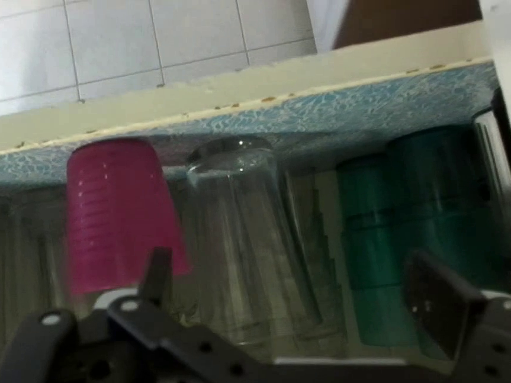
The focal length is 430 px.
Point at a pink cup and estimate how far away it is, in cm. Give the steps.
Position in the image: (118, 219)
Endpoints: (67, 231), (174, 207)
Span in pixels = √((174 − 67)² + (231 − 207)²) = 110 px
True span ≈ 6.5 cm
Depth = focal length × true span / span in pixels = 430 × 6.5 / 110 = 25.4 cm
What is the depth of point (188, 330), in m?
0.097
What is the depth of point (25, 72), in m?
0.553
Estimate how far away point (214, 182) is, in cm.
31.3
